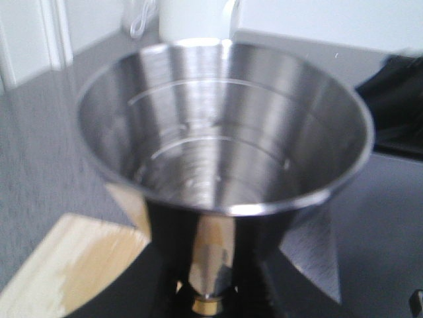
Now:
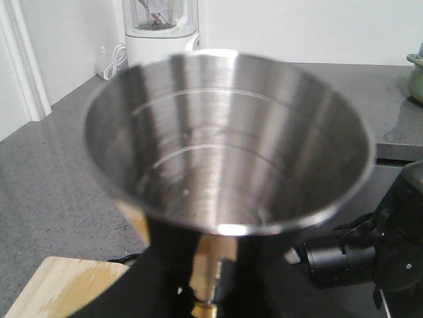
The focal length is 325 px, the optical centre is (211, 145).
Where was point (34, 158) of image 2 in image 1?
[52, 108]
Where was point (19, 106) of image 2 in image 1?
[39, 52]
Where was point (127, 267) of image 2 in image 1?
hidden
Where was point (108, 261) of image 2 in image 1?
[132, 226]
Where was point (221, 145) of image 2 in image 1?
moved
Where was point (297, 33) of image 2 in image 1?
[339, 9]
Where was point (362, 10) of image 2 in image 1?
out of view
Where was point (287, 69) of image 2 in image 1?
moved
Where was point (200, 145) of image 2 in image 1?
moved
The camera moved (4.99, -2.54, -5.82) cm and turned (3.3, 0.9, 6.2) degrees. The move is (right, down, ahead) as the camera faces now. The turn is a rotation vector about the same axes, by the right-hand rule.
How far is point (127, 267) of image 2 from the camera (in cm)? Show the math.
In image 1: hidden, so can't triangulate
Depth by eye: about 41.5 cm
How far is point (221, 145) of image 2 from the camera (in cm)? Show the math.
In image 1: it moved, so can't triangulate
Depth by eye: about 12.5 cm
